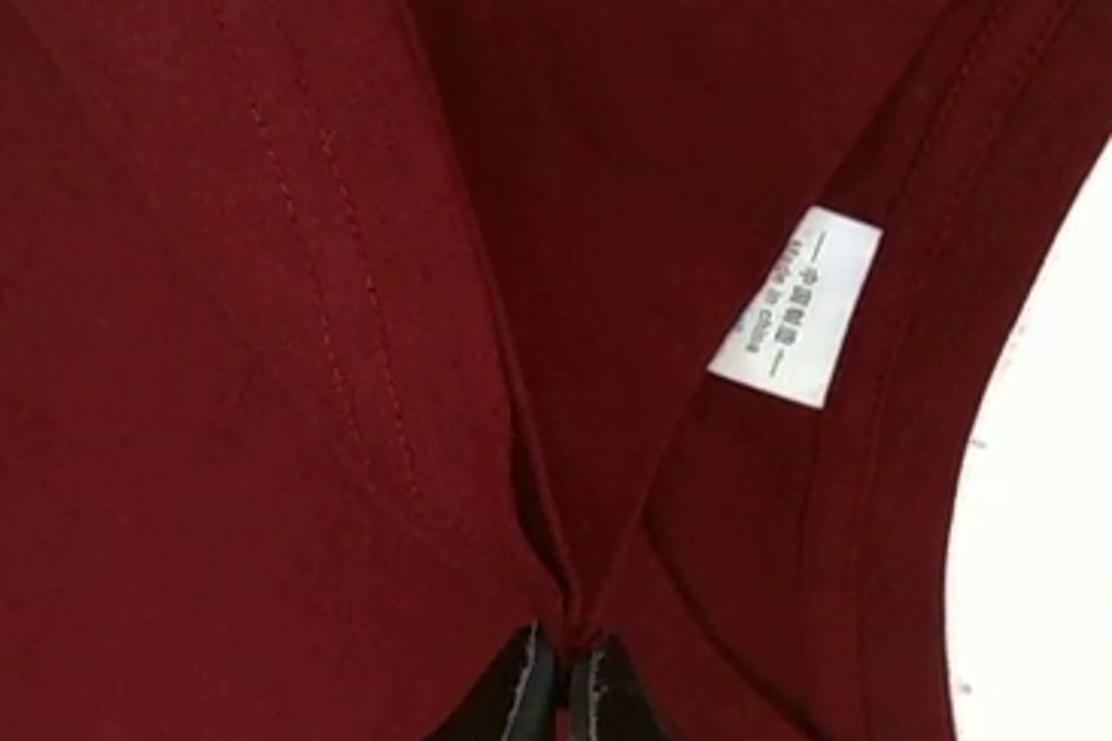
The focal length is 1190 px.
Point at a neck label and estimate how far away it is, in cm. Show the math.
Position in the image: (797, 311)
Edge pixels: (764, 393), (826, 212)
Span in pixels = sqrt((826 - 764)^2 + (393 - 212)^2) = 191 px
True span: about 3.1 cm
Depth = focal length * true span / span in pixels = 1190 * 3.1 / 191 = 19.3 cm
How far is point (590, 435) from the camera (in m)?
0.204
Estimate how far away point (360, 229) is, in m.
0.183
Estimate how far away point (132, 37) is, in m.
0.179
